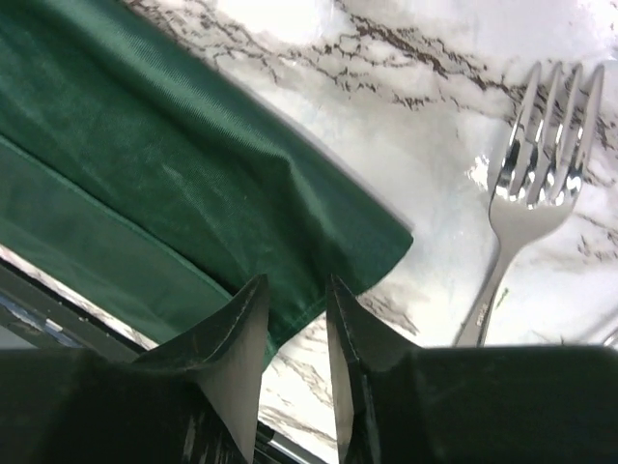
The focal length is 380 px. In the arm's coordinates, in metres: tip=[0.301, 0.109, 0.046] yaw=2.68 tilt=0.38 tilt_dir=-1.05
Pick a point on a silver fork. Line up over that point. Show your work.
Silver fork: pixel (541, 164)
Going straight down, the gripper lands at: (315, 244)
Error right in the picture ≈ 0.077 m
Error up in the picture ≈ 0.048 m
Picture right, in the arm's axes = (cos(yaw), sin(yaw)) = (cos(2.68), sin(2.68)) = (-0.895, 0.445)
Picture up, in the arm's axes = (-sin(yaw), cos(yaw)) = (-0.445, -0.895)
Move = error right · picture right + error up · picture up = 0.077 · (-0.895, 0.445) + 0.048 · (-0.445, -0.895) = (-0.090, -0.009) m
Goal = tip + move = (0.301, 0.109) + (-0.090, -0.009) = (0.211, 0.100) m
Distance to move = √((-0.090)² + (-0.009)²) = 0.090 m
Already lined up (within 0.02 m)? 0.090 ≥ 0.02, so no
